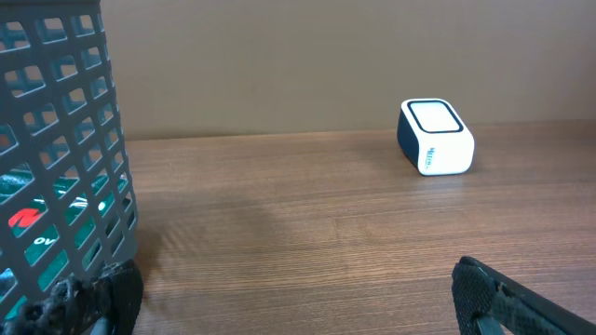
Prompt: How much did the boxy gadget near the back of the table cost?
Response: The photo doesn't show its price, so I can't tell.

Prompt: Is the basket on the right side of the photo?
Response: No, the basket is on the left side of the photo.

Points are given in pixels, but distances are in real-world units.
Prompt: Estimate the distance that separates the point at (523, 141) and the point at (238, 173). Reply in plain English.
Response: In the real scene, the point at (523, 141) and the point at (238, 173) are separated by 53.7 cm, point to point.

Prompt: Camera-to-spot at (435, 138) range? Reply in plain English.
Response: The picture puts the spot at (435, 138) at a depth of 45.3 cm.

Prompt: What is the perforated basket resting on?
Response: The wooden table.

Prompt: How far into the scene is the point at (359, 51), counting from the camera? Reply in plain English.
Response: In this image, the depth of the point at (359, 51) is roughly 55.9 cm.

